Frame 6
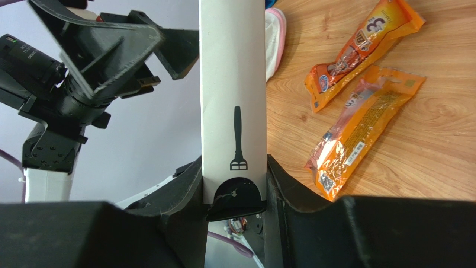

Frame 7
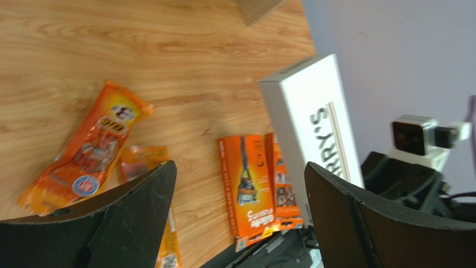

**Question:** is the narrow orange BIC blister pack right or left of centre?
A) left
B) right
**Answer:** A)

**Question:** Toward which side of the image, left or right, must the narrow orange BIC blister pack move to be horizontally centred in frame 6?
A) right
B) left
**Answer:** B)

